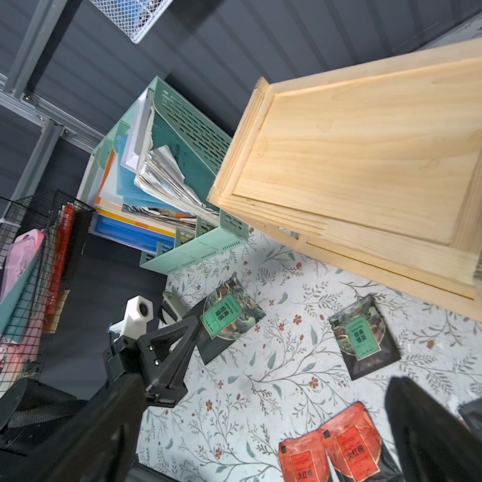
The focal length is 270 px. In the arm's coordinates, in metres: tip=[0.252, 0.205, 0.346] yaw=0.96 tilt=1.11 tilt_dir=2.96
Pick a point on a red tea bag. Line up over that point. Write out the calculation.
Red tea bag: at (301, 452)
Spot straight below the gripper: (448, 392)
Error right in the picture ≈ -0.209 m
Error up in the picture ≈ -0.076 m
Picture right, in the arm's axes = (cos(yaw), sin(yaw)) = (cos(0.96), sin(0.96)) = (0.574, 0.819)
Picture up, in the arm's axes = (-sin(yaw), cos(yaw)) = (-0.819, 0.574)
Move = error right × picture right + error up × picture up = -0.209 × (0.574, 0.819) + (-0.076) × (-0.819, 0.574) = (-0.058, -0.215) m
New position = tip + move = (0.252, 0.205) + (-0.058, -0.215) = (0.194, -0.010) m
Length of the move = √((-0.058)² + (-0.215)²) = 0.223 m
Already lined up (within 0.02 m)? 0.223 ≥ 0.02, so no
